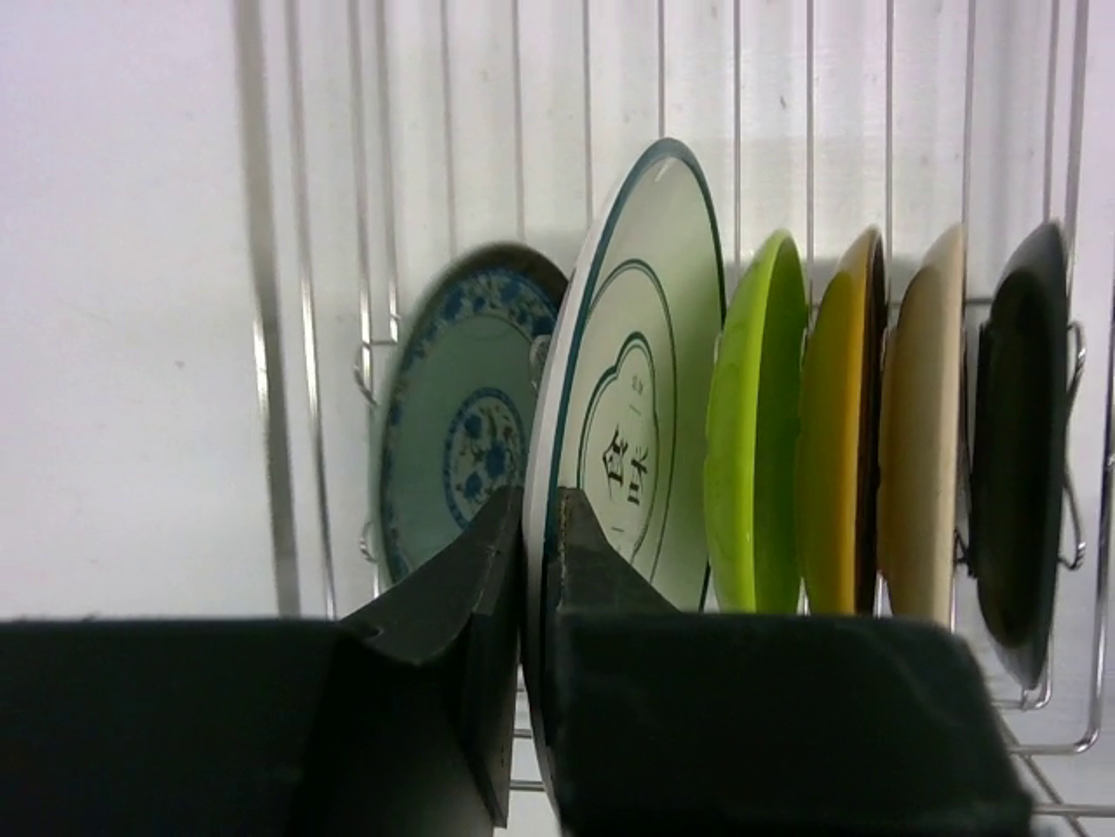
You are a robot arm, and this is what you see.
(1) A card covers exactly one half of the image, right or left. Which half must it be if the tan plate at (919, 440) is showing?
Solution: left
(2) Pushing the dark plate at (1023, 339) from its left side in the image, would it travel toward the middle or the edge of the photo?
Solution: the edge
